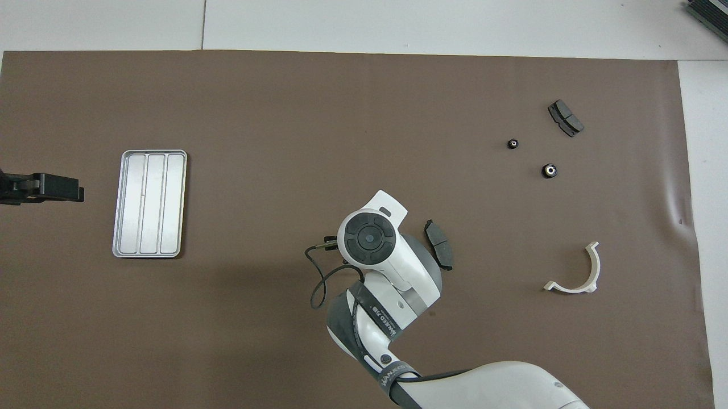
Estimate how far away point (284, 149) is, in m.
0.895
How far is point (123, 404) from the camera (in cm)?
80.9
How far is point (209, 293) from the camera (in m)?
0.850
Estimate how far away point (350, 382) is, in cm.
82.4
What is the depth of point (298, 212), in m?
0.879
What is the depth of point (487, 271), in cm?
86.2
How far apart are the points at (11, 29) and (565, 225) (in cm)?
138.9
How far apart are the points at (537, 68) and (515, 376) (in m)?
0.773
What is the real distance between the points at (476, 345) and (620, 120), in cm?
61.7
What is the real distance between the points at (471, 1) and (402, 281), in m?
0.774
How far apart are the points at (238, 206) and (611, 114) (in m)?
0.893
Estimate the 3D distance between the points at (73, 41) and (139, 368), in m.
0.781
